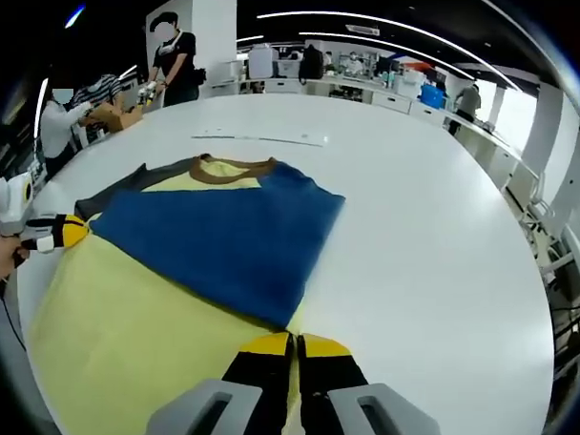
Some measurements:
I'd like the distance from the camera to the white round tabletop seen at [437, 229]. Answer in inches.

7 in, roughly.

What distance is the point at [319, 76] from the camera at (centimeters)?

Looks like 178 cm.

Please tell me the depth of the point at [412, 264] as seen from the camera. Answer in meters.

It's about 0.15 m away.

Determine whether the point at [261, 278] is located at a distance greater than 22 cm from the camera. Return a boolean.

False

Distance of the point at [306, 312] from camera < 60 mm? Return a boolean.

False

